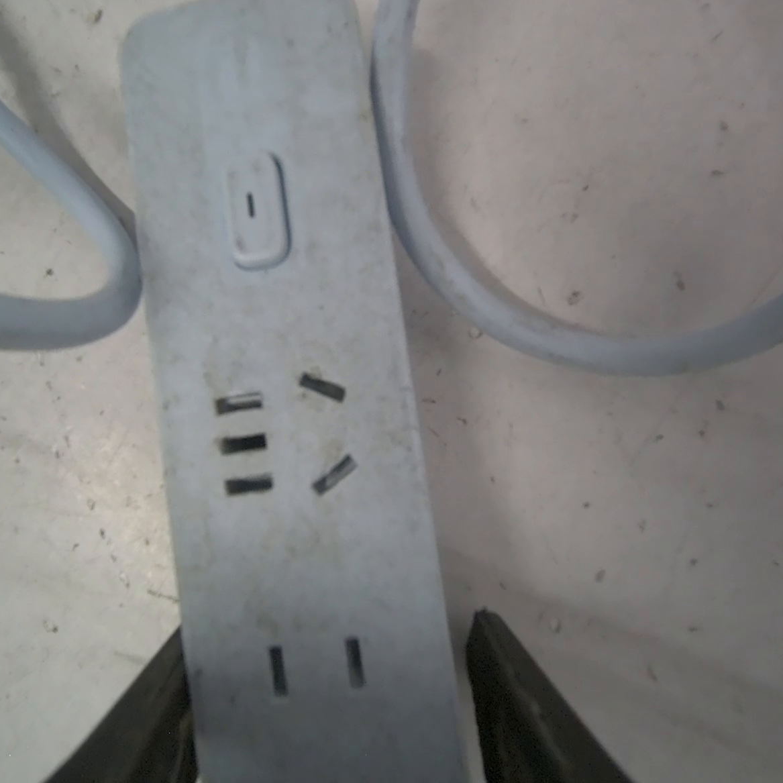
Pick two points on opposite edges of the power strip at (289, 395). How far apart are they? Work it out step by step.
Physical size: about 4.5 cm
Edges: (159, 412), (411, 380)
Size in the image = sqrt((411 - 159)^2 + (412 - 380)^2) = 254 px
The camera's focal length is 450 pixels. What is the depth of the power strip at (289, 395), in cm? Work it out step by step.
Depth = focal length * physical size / size in the image = 450 * 4.5 / 254 = 8.0 cm
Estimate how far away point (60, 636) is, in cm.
10.4
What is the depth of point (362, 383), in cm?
7.8
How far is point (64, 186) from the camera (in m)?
0.101
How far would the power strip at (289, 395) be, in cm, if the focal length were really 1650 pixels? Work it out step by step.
Depth = focal length * physical size / size in the image = 1650 * 4.5 / 254 = 29.2 cm
